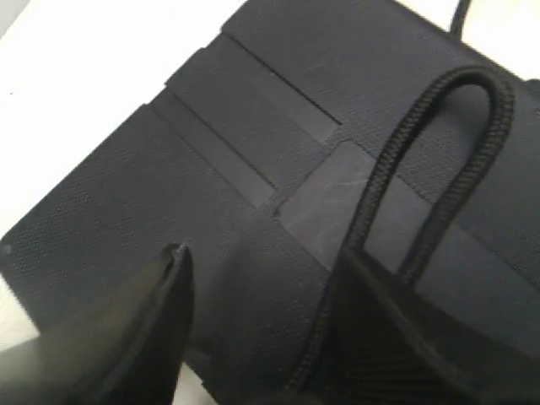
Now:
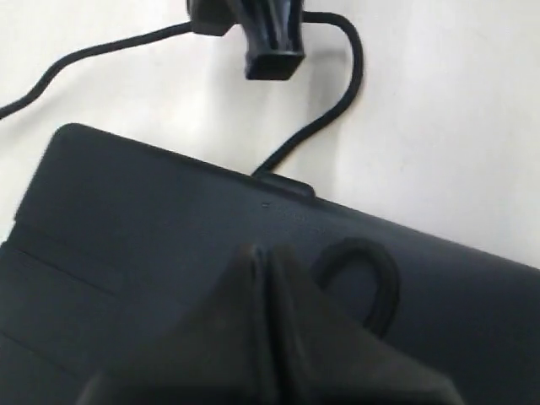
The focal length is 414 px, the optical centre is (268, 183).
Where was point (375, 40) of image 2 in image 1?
out of view
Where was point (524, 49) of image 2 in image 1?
out of view
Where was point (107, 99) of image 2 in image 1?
out of view
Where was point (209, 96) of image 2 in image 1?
out of view
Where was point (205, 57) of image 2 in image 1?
out of view
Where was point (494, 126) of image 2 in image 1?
out of view
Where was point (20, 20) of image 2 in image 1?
out of view
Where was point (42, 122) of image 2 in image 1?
out of view
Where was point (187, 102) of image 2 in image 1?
out of view
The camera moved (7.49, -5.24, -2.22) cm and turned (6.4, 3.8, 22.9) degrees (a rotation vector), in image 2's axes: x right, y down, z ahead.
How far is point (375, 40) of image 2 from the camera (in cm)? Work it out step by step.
Match in image 1: out of view, so can't triangulate
Estimated depth ~ 26.0 cm
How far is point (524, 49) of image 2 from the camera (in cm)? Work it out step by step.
Match in image 1: out of view, so can't triangulate
Estimated depth ~ 23.2 cm
